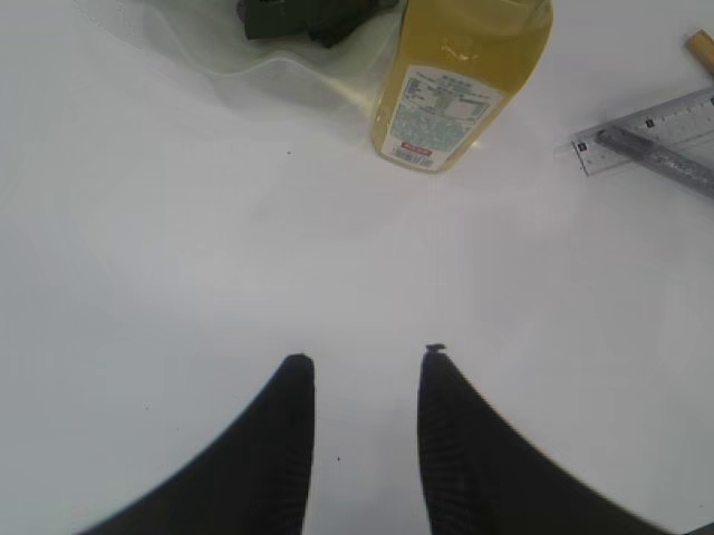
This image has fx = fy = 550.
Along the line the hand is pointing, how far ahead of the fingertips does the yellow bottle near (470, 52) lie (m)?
Estimated 0.131 metres.
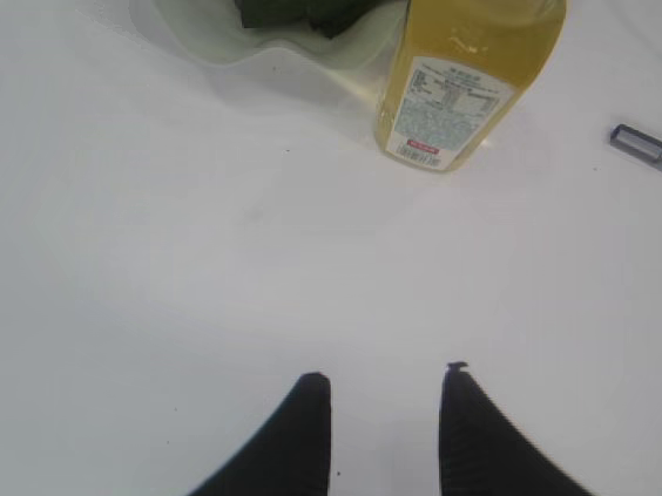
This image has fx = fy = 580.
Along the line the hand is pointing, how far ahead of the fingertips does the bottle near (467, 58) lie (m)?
Estimated 0.134 metres.
